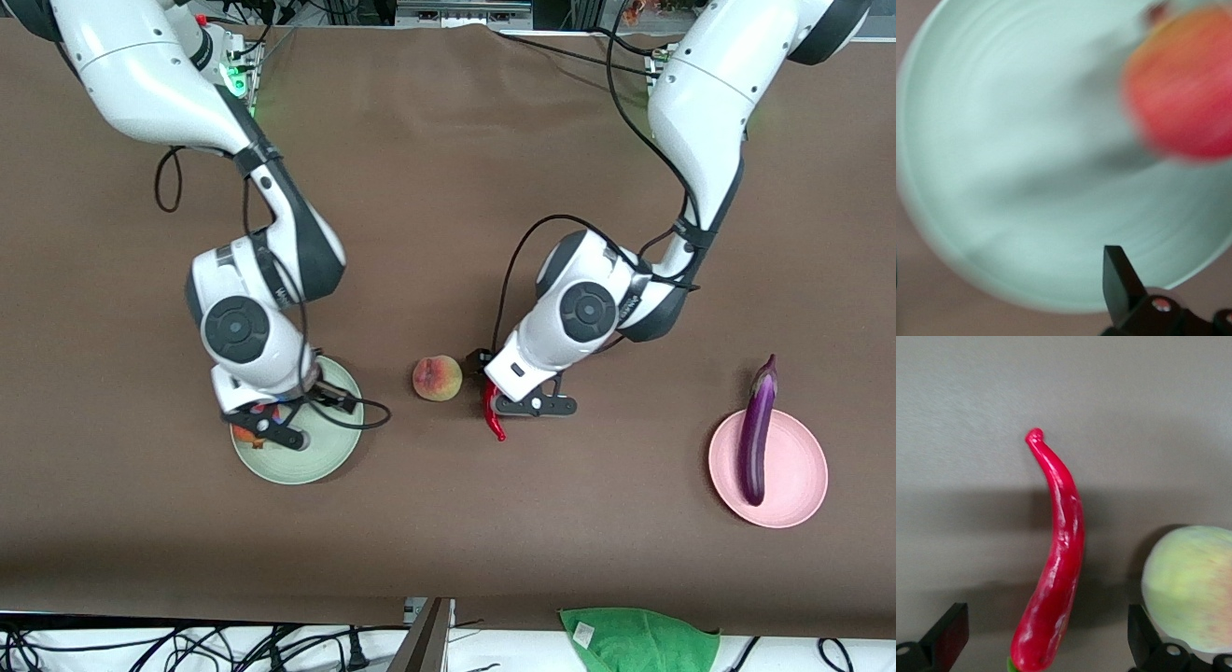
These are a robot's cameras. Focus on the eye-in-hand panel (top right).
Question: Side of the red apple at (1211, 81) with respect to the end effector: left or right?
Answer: Right.

